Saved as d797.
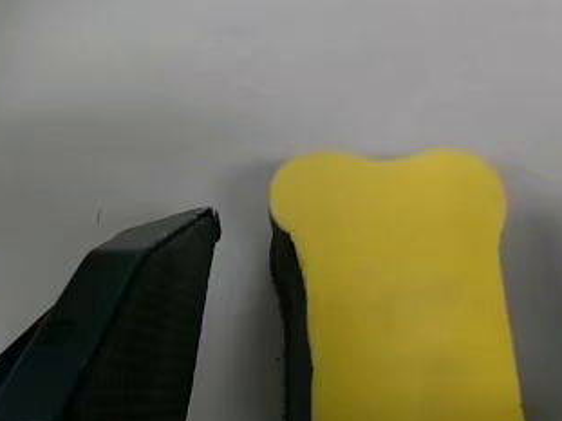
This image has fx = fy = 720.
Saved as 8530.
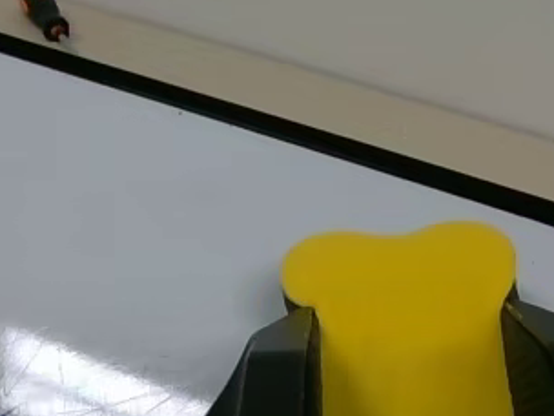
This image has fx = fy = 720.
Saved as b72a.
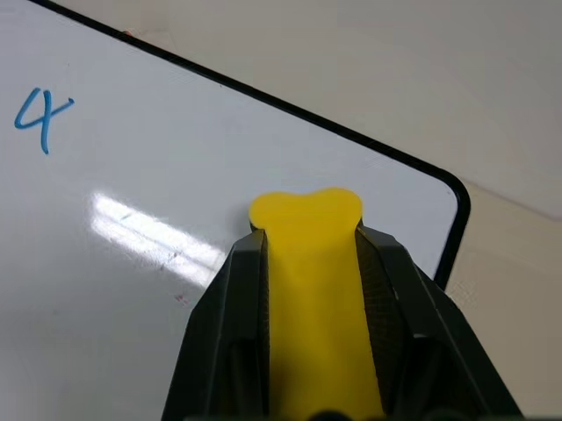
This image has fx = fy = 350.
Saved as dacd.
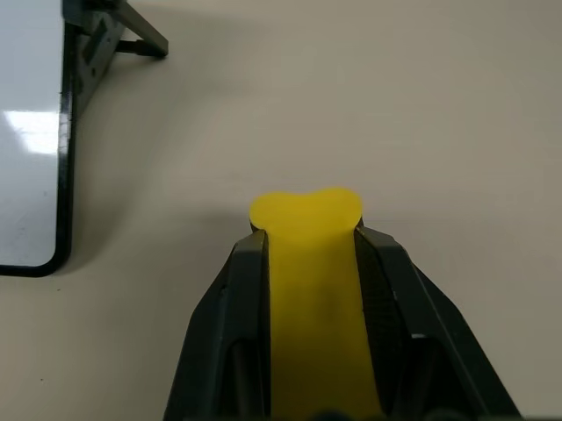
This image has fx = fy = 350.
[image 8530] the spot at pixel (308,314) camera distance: 0.101 meters.
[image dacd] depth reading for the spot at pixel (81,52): 0.134 meters.
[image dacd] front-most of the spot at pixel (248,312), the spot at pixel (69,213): The spot at pixel (248,312).
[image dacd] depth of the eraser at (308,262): 0.093 meters.
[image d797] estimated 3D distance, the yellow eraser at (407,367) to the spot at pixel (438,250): 0.019 meters.
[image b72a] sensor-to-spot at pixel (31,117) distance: 0.148 meters.
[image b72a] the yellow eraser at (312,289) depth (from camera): 0.095 meters.
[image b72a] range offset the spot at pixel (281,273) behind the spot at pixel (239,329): 0.035 meters.
